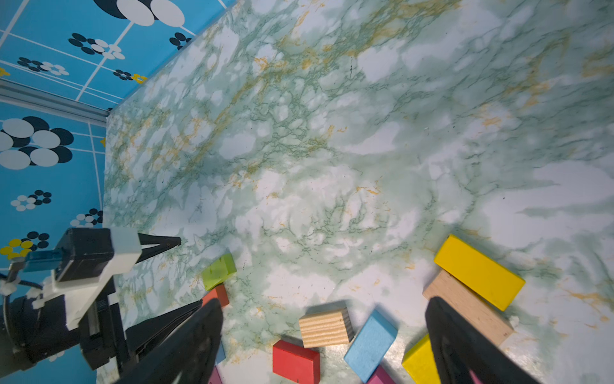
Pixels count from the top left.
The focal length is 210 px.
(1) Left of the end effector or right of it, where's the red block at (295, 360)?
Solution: Left.
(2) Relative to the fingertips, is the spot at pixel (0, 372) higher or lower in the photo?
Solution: Lower.
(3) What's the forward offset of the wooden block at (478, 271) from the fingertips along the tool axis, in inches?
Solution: 2.6 in.
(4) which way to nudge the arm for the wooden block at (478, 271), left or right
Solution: Right.
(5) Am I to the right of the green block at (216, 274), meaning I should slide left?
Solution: Yep.
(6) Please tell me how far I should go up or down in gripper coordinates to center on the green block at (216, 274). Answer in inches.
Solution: 6.2 in down.
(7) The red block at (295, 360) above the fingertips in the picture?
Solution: Nope.
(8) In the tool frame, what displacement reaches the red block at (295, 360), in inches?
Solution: 1.1 in left, 7.2 in down and 2.8 in forward.
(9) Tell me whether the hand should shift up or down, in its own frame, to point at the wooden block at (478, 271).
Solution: Down.
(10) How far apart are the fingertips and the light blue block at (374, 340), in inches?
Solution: 5.9 in.
